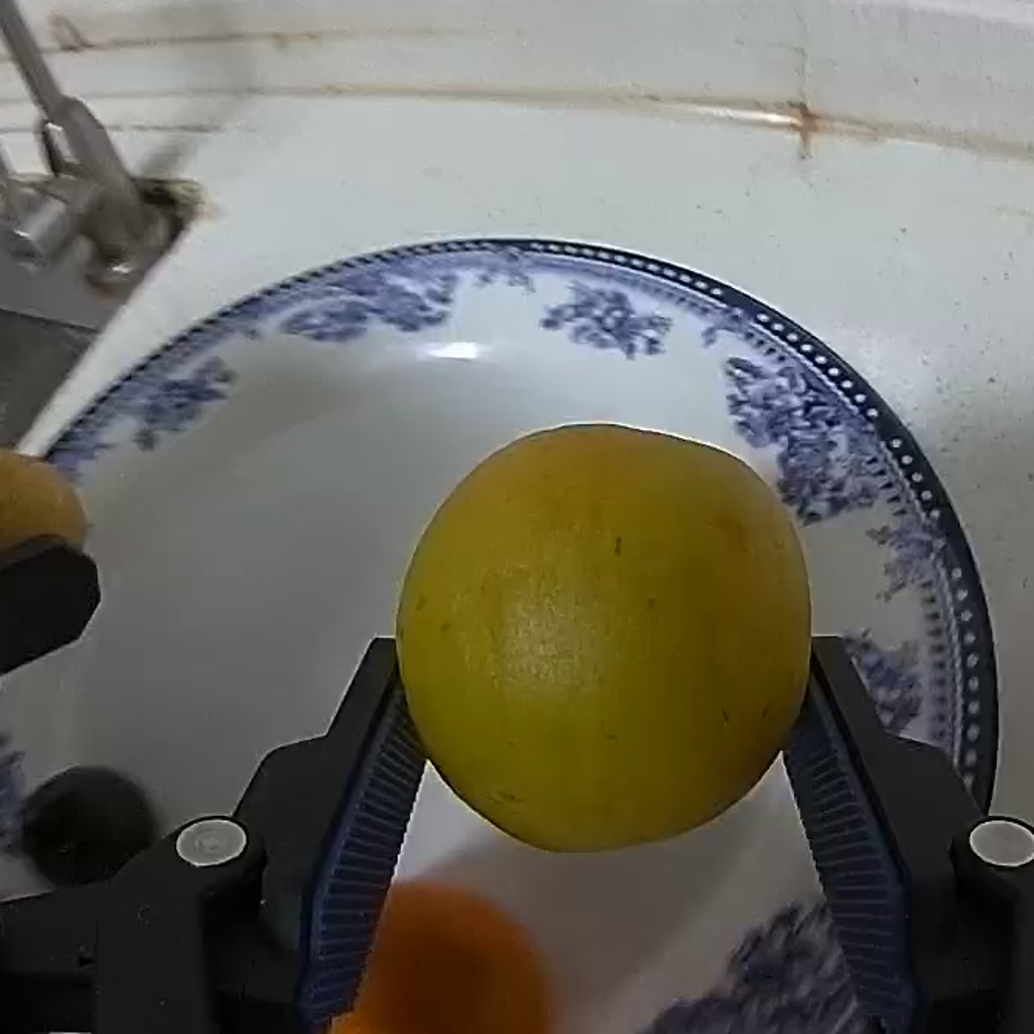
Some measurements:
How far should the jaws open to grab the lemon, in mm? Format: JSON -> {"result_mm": 46}
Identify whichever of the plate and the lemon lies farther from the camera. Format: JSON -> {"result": "plate"}
